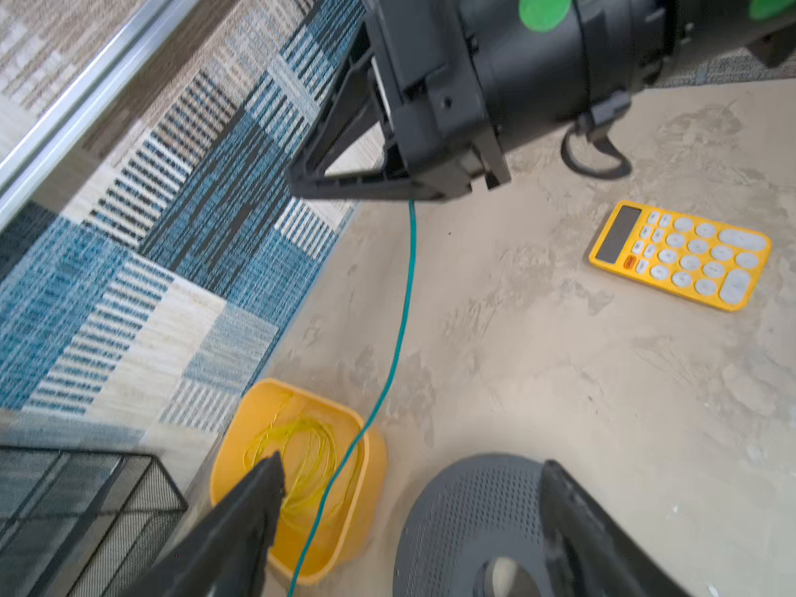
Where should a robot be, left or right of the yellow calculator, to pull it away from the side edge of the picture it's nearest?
Left.
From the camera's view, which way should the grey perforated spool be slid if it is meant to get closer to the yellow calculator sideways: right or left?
Right.
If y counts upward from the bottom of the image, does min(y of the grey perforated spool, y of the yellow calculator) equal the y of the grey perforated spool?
Yes.
